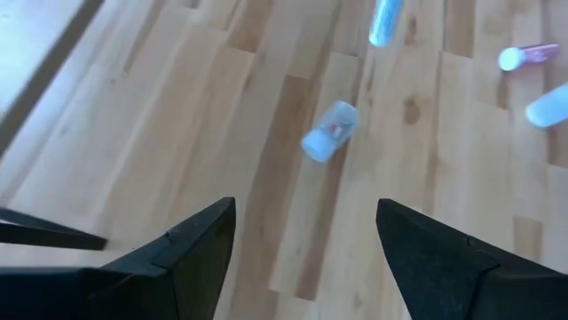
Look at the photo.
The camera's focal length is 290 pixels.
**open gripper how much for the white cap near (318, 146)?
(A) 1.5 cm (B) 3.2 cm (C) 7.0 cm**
(B)

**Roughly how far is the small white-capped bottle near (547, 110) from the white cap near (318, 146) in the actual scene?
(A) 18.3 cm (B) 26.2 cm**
(B)

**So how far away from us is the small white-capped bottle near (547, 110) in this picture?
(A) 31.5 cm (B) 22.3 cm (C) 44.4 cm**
(A)

